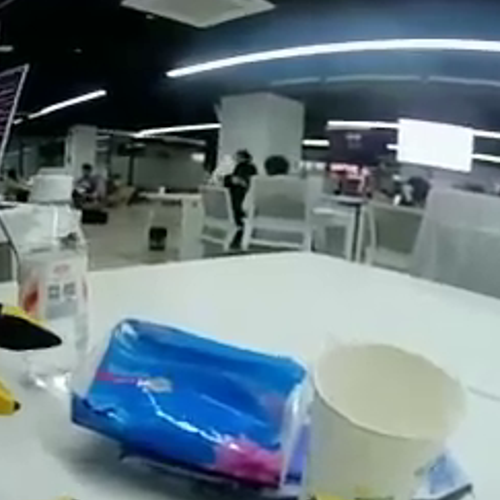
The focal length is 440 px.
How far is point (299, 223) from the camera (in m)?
2.89
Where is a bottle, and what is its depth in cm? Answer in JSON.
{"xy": [52, 245], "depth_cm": 32.3}
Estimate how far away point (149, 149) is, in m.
4.91
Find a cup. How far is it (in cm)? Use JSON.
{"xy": [385, 410], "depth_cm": 18.8}
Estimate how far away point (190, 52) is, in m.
4.07
